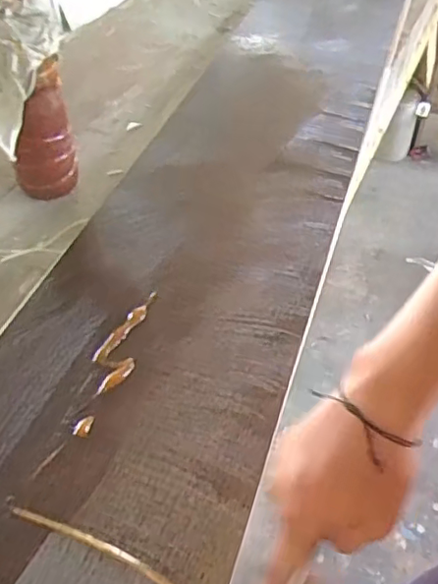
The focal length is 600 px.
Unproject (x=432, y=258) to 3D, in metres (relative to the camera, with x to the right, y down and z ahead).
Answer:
(0.666, -0.105, 1.859)

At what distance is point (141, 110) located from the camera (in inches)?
38.70

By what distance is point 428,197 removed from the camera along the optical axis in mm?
2050

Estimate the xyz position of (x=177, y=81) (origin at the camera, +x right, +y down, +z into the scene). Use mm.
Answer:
(-73, -370, 1070)

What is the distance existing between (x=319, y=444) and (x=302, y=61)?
90.2 cm

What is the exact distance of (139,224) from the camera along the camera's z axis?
0.731 m

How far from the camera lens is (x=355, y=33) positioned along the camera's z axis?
3.822 feet

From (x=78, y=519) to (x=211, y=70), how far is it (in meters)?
0.886

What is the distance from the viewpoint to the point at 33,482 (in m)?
0.506

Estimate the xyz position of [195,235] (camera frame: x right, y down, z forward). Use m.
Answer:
(-0.028, -0.068, 0.726)

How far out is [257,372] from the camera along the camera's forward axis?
0.581 metres

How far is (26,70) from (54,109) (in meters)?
0.070

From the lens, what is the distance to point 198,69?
110.8 cm

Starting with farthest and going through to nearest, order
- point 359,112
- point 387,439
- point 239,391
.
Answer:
point 359,112 → point 239,391 → point 387,439

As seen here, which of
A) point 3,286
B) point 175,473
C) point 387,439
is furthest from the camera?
point 3,286

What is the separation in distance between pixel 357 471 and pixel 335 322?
1369mm

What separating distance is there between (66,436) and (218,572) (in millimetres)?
182

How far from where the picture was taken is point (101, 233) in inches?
28.36

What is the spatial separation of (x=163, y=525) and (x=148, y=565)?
0.108 ft

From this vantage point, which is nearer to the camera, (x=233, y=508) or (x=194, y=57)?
(x=233, y=508)

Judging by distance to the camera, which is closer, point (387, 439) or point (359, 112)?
point (387, 439)

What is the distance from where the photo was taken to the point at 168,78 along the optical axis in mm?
1067

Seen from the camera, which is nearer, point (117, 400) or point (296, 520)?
point (296, 520)
